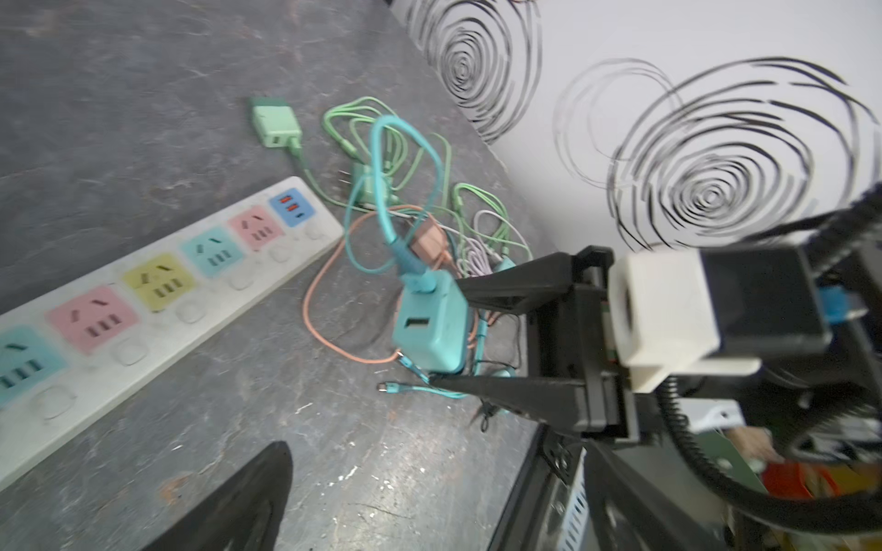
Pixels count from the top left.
### If we only count the gripper's forward direction, how far is the white power strip at pixel x=87, y=343 from the fingertips (cm)?
10.4 cm.

### Could you tell me how far to the left or right the white power strip at pixel x=87, y=343 is from the fingers (cm)?
Left by 23.6 cm.

